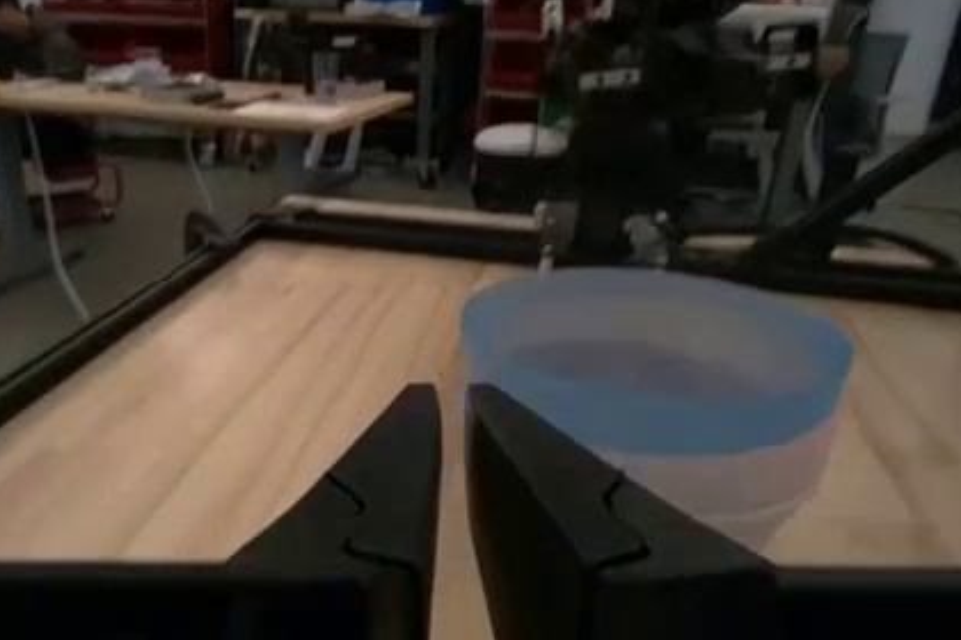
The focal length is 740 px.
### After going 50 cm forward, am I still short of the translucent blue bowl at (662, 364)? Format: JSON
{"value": false}

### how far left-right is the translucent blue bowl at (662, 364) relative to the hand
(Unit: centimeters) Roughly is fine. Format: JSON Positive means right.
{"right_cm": 14}

